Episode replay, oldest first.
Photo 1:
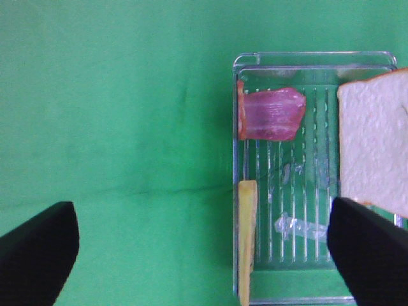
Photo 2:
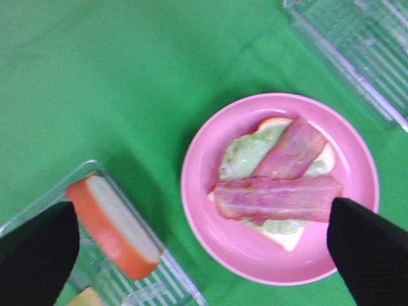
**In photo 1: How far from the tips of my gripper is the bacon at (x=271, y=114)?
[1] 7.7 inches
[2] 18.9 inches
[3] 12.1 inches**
1

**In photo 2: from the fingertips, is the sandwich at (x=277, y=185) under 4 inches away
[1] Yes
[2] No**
2

